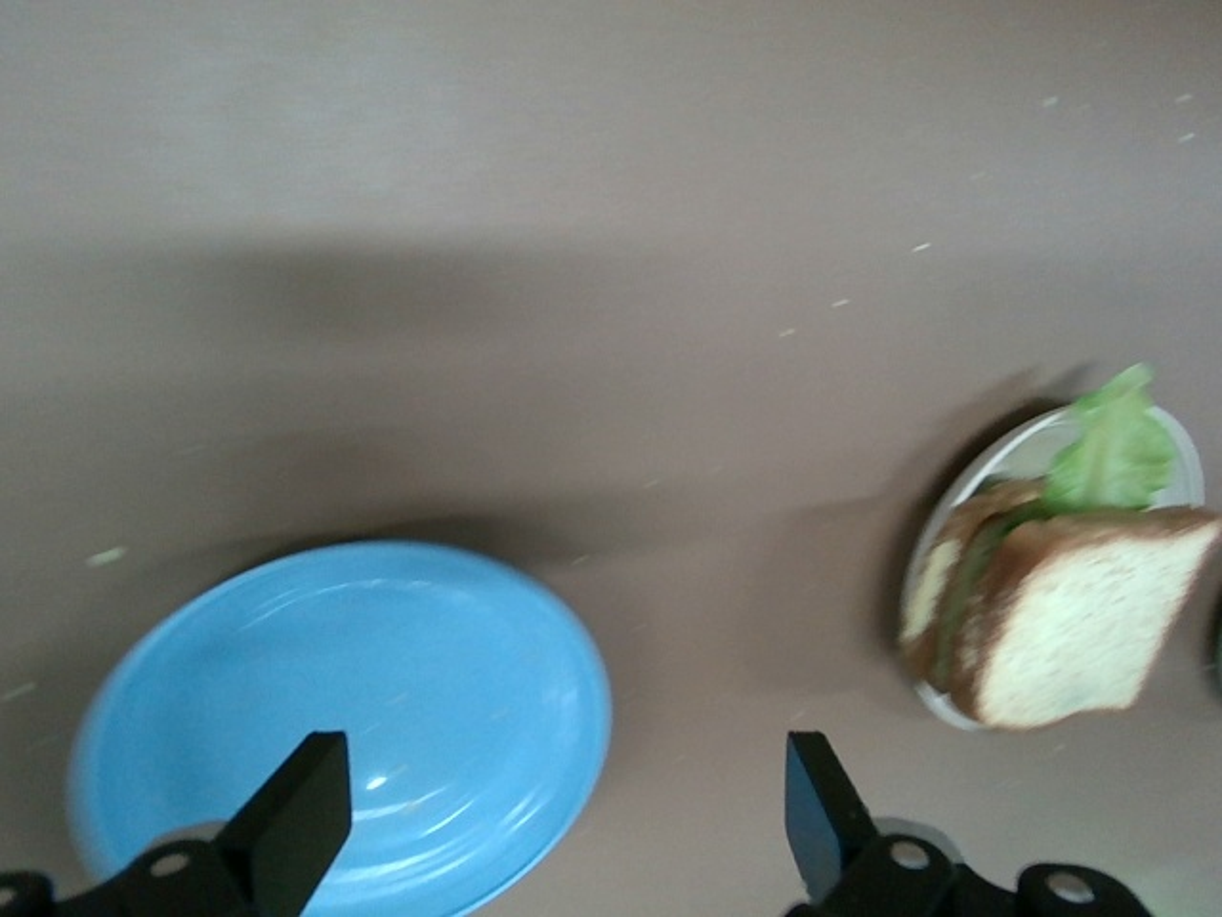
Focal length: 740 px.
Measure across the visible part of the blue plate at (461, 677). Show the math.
Real span ≈ 20.4 cm
Edge pixels: (81, 729), (608, 729)
Apparent span = 608 − 81 = 527 px
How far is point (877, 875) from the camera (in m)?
0.10
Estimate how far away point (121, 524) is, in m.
0.27
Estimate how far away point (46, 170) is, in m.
0.23
